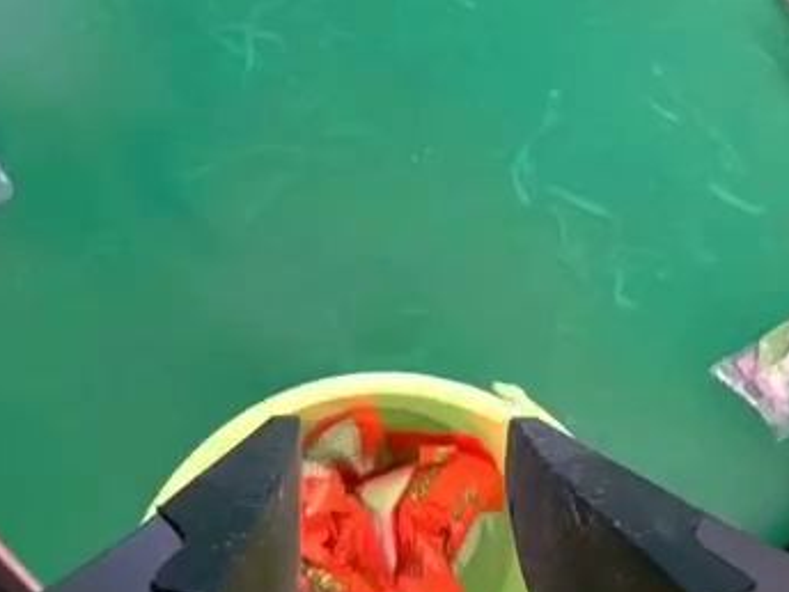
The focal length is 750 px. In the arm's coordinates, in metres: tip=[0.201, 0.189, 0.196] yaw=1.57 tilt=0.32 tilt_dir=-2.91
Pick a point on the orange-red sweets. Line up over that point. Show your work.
Orange-red sweets: pixel (375, 533)
Where the gripper would land: (422, 387)
Error right in the picture ≈ -0.016 m
Error up in the picture ≈ -0.062 m
Picture right, in the arm's axes = (cos(yaw), sin(yaw)) = (cos(1.57), sin(1.57)) = (0.001, 1.000)
Picture up, in the arm's axes = (-sin(yaw), cos(yaw)) = (-1.000, 0.001)
Move = error right × picture right + error up × picture up = -0.016 × (0.001, 1.000) + (-0.062) × (-1.000, 0.001) = (0.062, -0.016) m
Target = tip + move = (0.201, 0.189) + (0.062, -0.016) = (0.263, 0.173) m
Distance to move = √(0.062² + (-0.016)²) = 0.064 m
Already lined up (within 0.02 m)? 0.064 ≥ 0.02, so no
